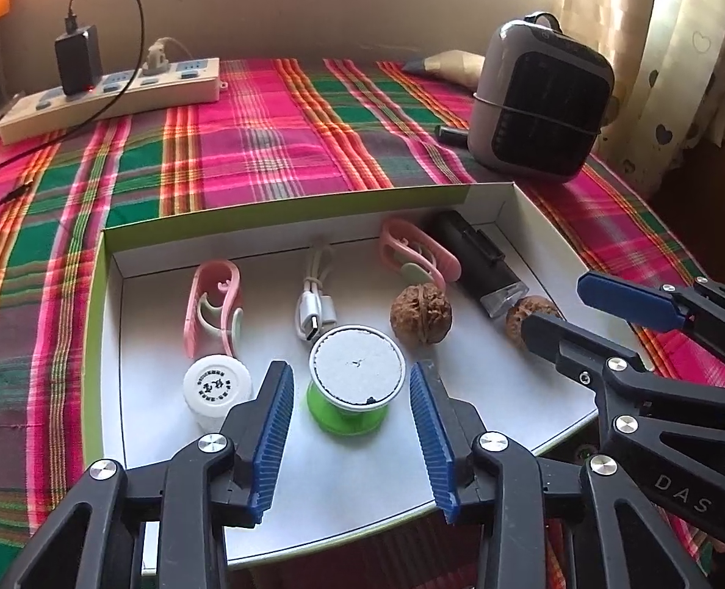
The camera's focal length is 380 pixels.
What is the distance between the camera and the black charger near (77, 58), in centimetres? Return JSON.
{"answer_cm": 22.8}

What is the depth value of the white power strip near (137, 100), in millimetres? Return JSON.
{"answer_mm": 275}

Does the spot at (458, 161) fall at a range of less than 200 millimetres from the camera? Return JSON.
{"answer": false}

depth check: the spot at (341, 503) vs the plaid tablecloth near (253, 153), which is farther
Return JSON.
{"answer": "plaid tablecloth near (253, 153)"}

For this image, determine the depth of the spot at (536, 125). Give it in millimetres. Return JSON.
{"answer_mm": 255}

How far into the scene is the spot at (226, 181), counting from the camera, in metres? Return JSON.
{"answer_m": 0.231}

